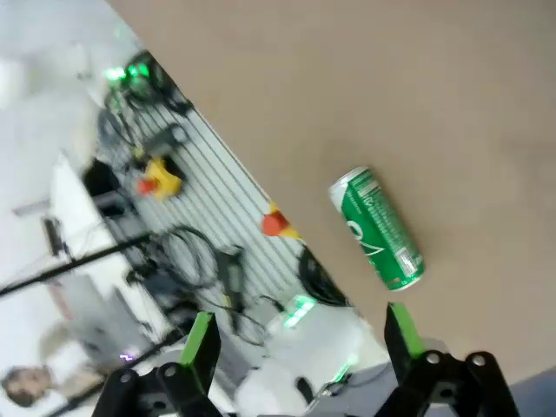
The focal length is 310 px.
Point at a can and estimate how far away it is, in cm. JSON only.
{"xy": [388, 247], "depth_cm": 30.6}
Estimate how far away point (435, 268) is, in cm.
32.9
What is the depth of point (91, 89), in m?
0.622
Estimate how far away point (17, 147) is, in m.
1.276
